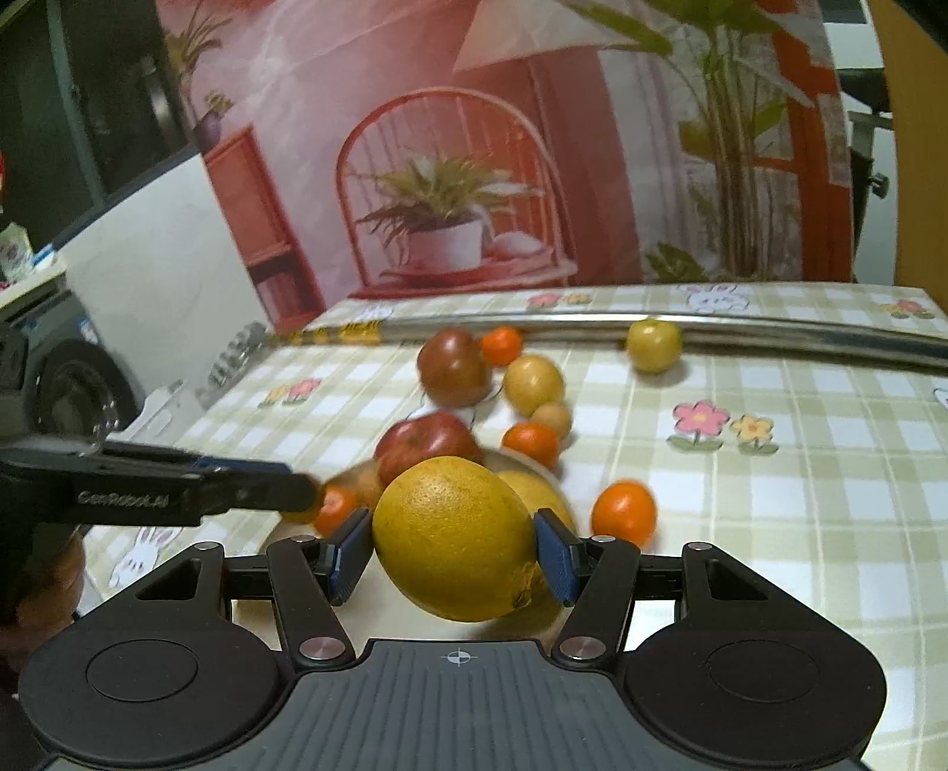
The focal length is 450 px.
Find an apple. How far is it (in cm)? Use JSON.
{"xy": [436, 435], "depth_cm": 24.9}
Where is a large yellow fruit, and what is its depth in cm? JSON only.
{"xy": [452, 531], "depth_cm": 12.5}
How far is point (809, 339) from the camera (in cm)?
27.6
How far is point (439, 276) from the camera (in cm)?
80.3
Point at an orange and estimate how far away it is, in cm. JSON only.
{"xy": [623, 512], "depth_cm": 20.5}
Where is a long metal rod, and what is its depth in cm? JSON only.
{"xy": [735, 333], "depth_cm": 31.3}
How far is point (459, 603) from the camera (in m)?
0.126
